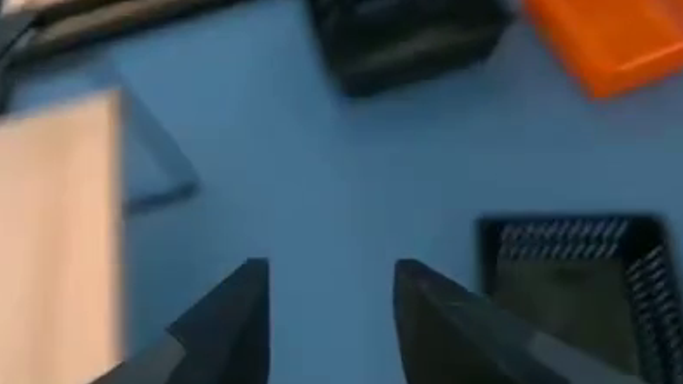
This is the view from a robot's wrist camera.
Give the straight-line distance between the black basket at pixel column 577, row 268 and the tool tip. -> about 34.5 cm
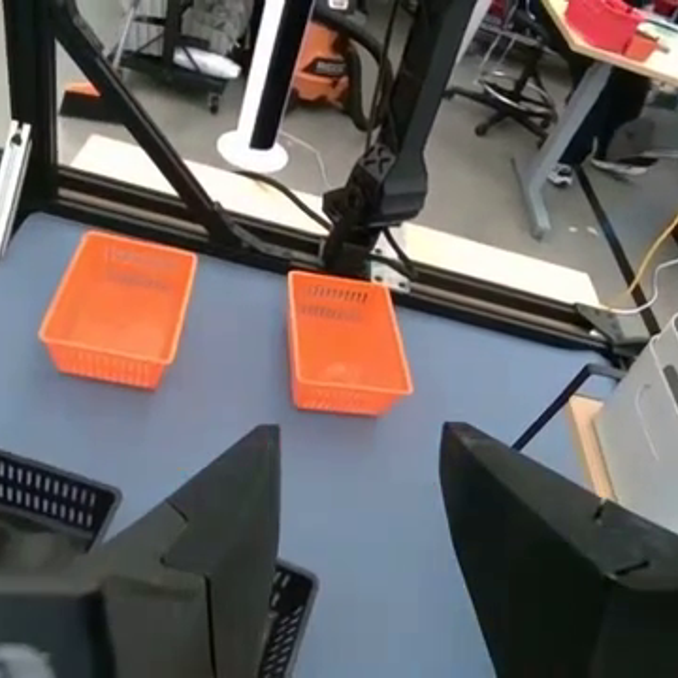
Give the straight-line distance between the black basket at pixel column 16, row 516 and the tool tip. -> about 43.4 cm
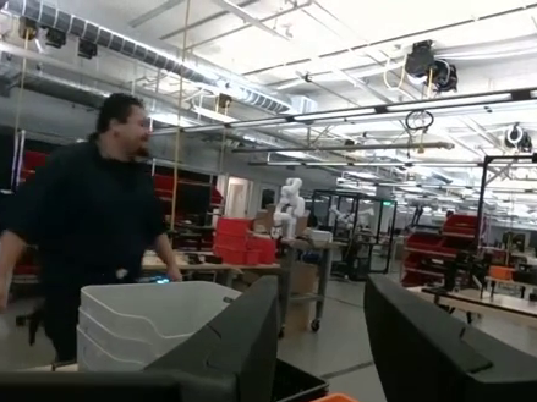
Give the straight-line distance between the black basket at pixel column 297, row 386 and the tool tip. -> about 37.5 cm
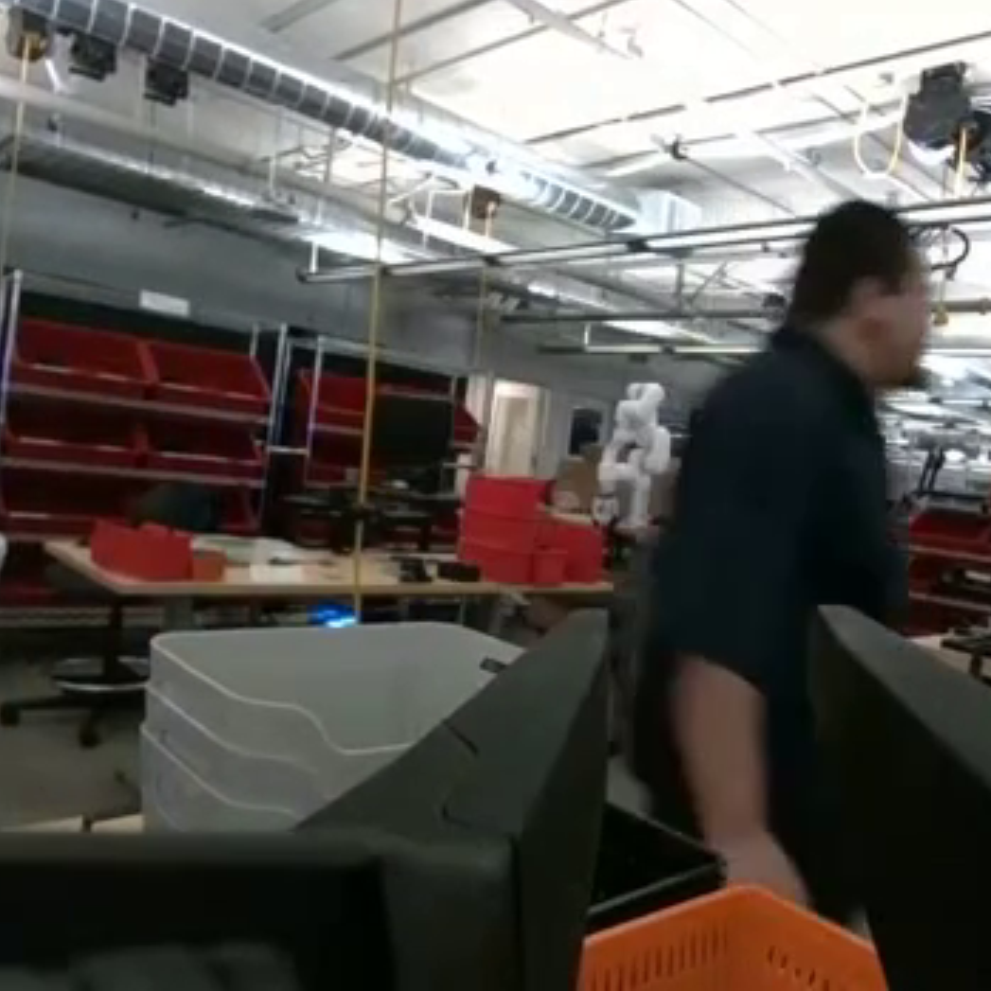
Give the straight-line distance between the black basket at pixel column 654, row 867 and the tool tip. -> about 37.6 cm
